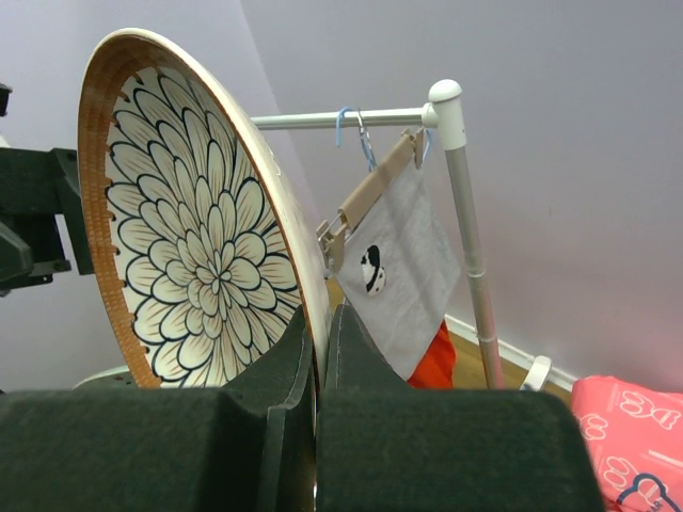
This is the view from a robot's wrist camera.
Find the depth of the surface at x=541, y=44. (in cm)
50.3 cm.
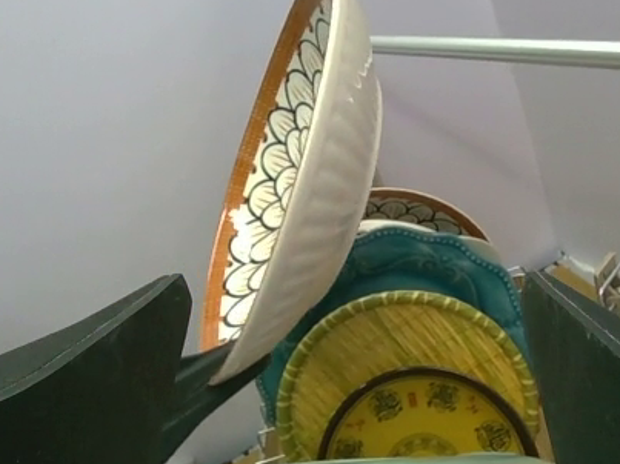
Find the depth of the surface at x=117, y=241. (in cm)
85.2 cm.
